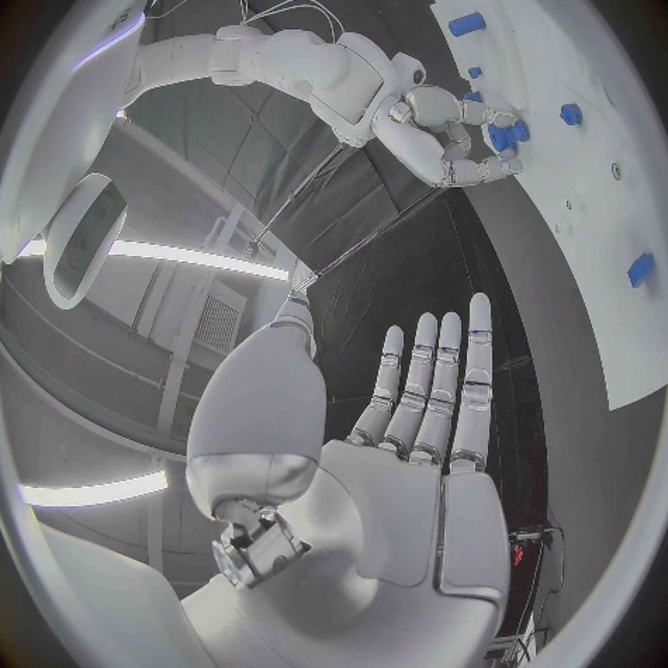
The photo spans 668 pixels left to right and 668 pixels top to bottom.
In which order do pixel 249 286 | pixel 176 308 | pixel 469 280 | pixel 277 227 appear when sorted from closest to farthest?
pixel 469 280 → pixel 277 227 → pixel 176 308 → pixel 249 286

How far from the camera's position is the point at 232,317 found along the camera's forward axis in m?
2.16

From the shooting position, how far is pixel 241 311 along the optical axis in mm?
2244

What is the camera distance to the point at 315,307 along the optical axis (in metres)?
1.36

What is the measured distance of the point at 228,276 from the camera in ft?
7.06

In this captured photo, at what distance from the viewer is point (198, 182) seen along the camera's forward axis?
6.027 feet

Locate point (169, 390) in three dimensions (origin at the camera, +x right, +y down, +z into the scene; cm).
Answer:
(-157.3, 43.3, 140.3)

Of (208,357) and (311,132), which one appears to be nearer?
(311,132)

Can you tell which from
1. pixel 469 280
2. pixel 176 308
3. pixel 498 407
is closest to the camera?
pixel 498 407

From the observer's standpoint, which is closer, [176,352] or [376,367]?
[376,367]

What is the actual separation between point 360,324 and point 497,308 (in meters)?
0.66

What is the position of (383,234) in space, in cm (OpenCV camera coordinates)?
(29.1, -47.7, 105.4)

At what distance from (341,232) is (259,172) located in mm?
639

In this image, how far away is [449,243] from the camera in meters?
0.72

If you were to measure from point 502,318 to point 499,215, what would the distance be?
1.225 ft

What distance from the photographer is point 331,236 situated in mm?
1332

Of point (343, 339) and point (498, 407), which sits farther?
point (343, 339)

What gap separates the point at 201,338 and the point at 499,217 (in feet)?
8.05

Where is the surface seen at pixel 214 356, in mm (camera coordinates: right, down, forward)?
(-1395, 211, 1974)

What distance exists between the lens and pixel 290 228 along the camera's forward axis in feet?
4.30

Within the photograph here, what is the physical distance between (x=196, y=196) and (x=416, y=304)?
2.74m

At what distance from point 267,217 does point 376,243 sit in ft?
2.46

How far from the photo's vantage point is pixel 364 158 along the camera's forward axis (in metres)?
0.88
